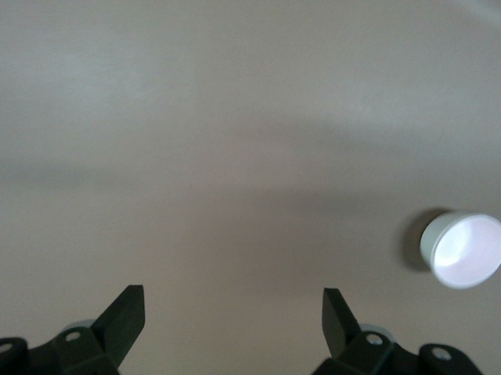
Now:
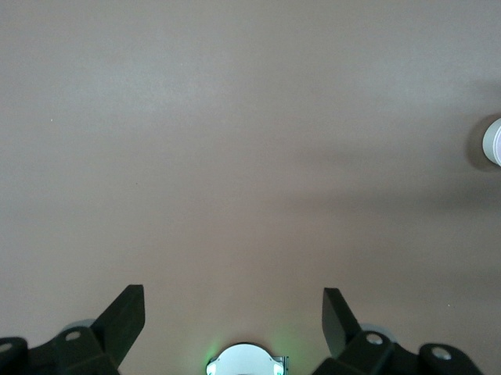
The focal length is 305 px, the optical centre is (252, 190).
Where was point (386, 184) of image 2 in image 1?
[304, 279]
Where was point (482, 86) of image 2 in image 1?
[429, 174]
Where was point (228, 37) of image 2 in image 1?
[96, 65]
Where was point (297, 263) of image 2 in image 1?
[184, 365]
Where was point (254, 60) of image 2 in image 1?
[134, 104]
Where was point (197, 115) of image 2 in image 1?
[47, 170]
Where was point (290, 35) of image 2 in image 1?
[190, 77]
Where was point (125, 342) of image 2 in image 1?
on the gripper
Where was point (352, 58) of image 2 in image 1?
[274, 119]
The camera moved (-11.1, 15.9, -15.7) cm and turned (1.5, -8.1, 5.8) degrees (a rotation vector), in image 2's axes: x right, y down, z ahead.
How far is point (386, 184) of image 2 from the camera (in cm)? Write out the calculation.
Match in image 1: (304, 279)
Lens distortion: small
Corrected for the turn = (304, 279) rotated by (-1.5, 8.1, -5.8) degrees = (360, 283)
Disparity in y = 283 - 184 = 99 px
Pixels from centre = 283 - 190 = 93 px
Depth = (focal length * move down - pixels from centre * move ahead) / disparity = (305 * 15.9 - 93 * (-15.7)) / 99 = (4849.5 - (-1460.1)) / 99 = 6309.6 / 99 = 63.7 cm
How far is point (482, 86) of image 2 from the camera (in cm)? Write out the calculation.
Match in image 1: (429, 174)
Lens distortion: small
Corrected for the turn = (429, 174) rotated by (-1.5, 8.1, -5.8) degrees = (489, 159)
Disparity in y = 159 - 86 = 73 px
Pixels from centre = 159 - 190 = -31 px
Depth = (focal length * move down - pixels from centre * move ahead) / disparity = (305 * 15.9 - (-31) * (-15.7)) / 73 = (4849.5 - 486.7) / 73 = 4362.8 / 73 = 59.8 cm
